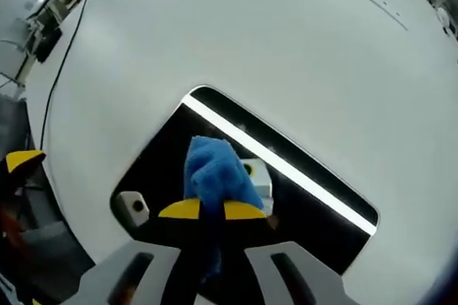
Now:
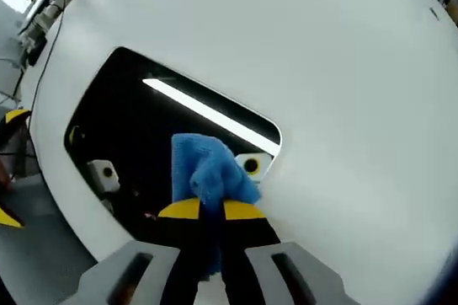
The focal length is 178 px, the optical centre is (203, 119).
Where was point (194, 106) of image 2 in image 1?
[324, 198]
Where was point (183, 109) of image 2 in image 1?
[313, 201]
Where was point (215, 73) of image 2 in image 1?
[341, 159]
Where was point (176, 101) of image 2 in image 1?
[307, 191]
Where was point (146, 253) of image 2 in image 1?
on the gripper
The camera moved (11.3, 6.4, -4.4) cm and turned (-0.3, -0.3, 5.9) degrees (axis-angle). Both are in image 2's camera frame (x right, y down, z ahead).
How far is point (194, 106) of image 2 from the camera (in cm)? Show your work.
Same point in image 1: (324, 198)
Lens distortion: too large to triangulate
Depth ≈ 15.3 cm
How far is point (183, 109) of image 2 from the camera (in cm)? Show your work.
Same point in image 1: (313, 201)
Lens distortion: too large to triangulate
Depth ≈ 15.5 cm
